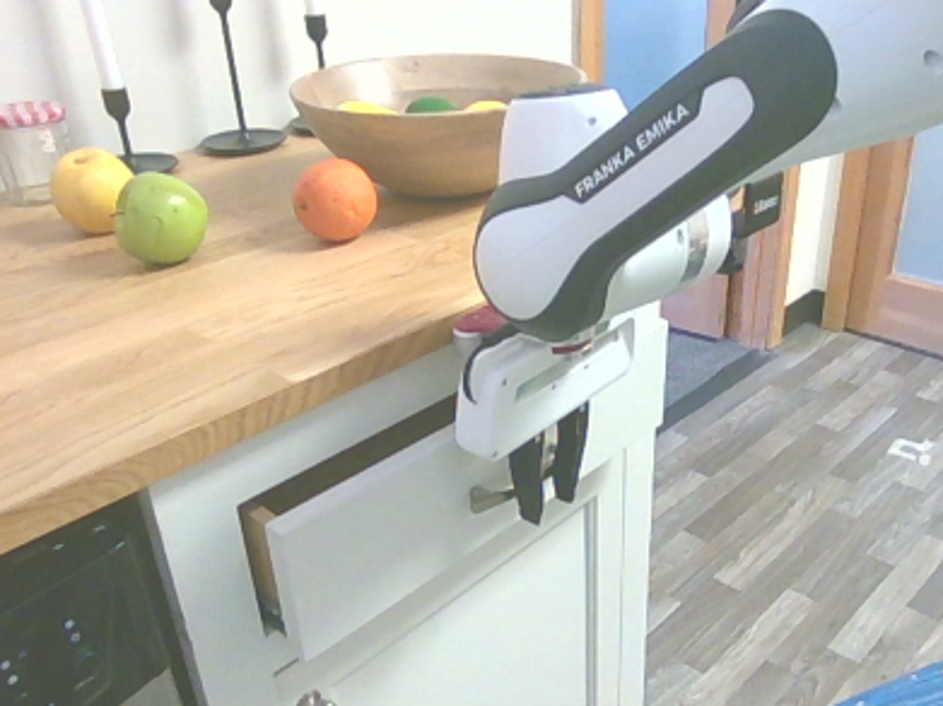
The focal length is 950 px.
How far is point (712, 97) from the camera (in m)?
0.453
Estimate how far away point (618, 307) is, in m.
0.569
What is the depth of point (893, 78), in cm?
42.7
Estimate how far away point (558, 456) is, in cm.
80.6
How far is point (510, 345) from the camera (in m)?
0.691
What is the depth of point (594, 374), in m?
0.773
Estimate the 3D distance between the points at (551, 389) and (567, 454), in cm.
9.0
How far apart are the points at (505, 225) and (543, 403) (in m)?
0.207
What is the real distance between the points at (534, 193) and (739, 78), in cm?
13.9
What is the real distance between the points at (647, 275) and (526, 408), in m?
0.178
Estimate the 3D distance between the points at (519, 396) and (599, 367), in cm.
10.0
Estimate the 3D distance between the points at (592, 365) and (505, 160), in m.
0.190
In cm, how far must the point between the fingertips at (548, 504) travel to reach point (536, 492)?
4.2
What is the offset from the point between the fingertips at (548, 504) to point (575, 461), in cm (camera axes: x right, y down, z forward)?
2.3, -3.8, -0.7
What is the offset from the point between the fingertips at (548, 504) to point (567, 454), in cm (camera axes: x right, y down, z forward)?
1.6, -4.5, -1.6
